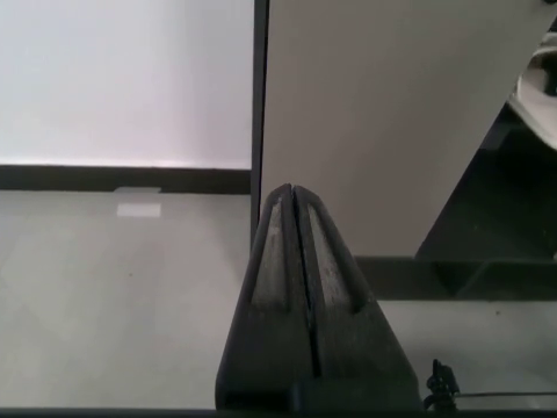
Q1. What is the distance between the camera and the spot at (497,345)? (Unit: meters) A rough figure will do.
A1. 0.52 meters

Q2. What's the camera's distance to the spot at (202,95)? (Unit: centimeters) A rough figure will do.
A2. 52 centimeters

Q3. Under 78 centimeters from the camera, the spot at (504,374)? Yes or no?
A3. yes

